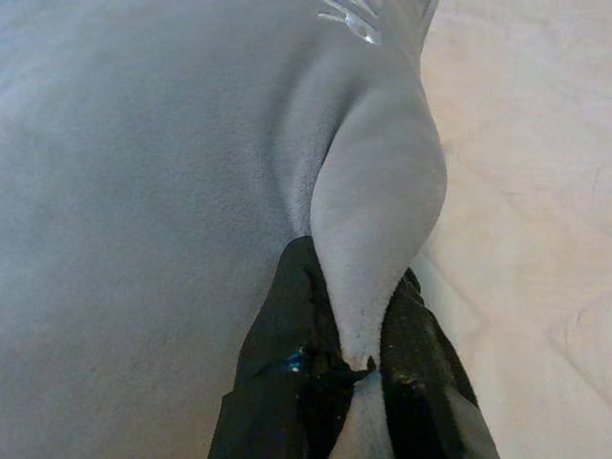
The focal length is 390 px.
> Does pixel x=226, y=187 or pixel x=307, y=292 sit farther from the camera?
pixel x=226, y=187
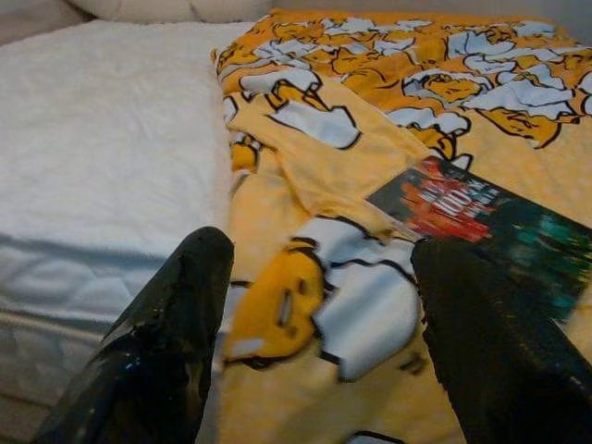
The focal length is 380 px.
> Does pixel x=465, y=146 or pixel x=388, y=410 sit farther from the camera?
pixel x=465, y=146
